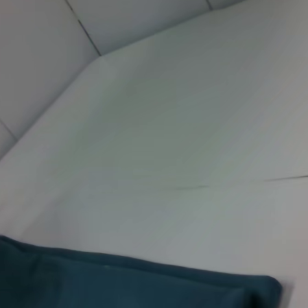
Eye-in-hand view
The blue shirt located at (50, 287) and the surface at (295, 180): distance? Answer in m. 0.281 m
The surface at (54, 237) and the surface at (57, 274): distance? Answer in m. 0.078 m
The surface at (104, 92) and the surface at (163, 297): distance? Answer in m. 0.608 m
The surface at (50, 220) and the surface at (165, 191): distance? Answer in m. 0.191 m
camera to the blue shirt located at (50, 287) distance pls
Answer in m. 0.456 m from the camera.
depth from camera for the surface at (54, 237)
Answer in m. 0.537 m, roughly.
